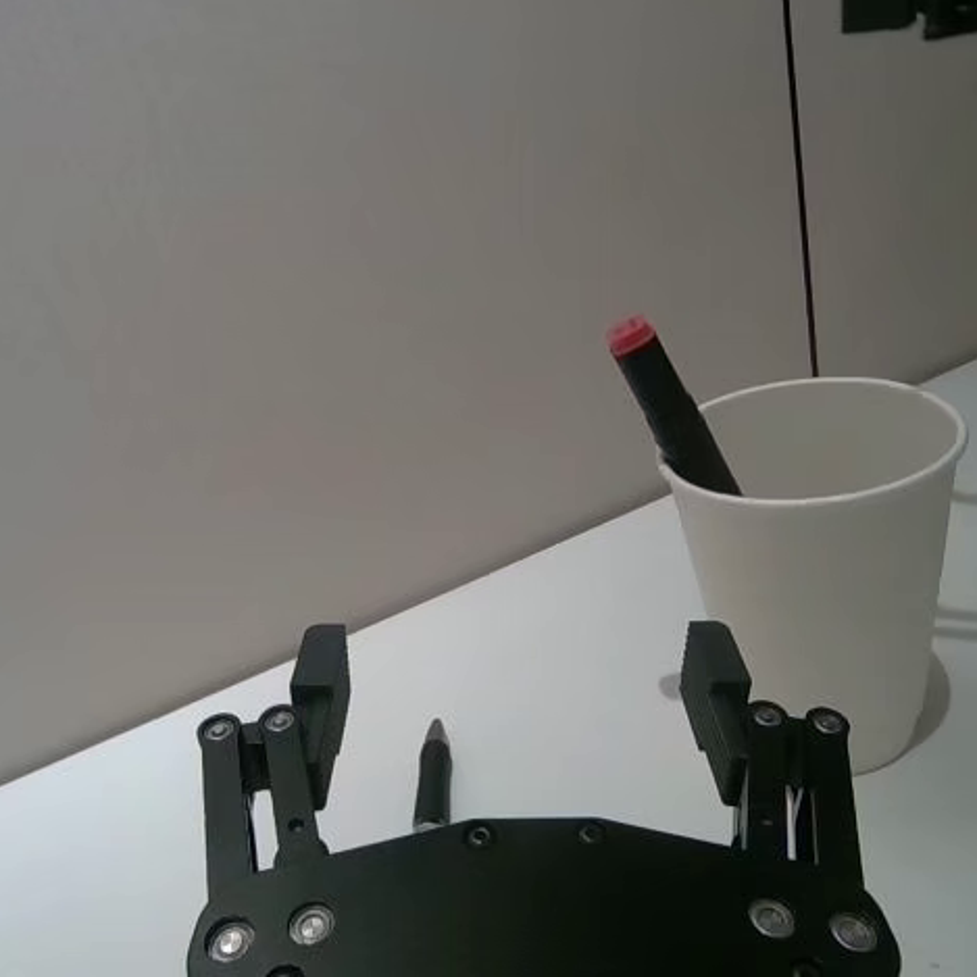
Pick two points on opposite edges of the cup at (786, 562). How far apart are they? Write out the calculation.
True size ≈ 7.3 cm
Edge pixels: (688, 546), (939, 587)
Size in pixels = √((939 - 688)² + (587 - 546)²) = 254 px
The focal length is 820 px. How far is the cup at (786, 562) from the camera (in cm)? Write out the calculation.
Distance = focal length · true size / size in pixels = 820 · 7.3 / 254 = 23.6 cm
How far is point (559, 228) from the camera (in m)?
0.40
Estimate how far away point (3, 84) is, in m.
0.30
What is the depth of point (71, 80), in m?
0.30
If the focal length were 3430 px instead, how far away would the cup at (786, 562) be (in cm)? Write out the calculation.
Distance = focal length · true size / size in pixels = 3430 · 7.3 / 254 = 98.6 cm
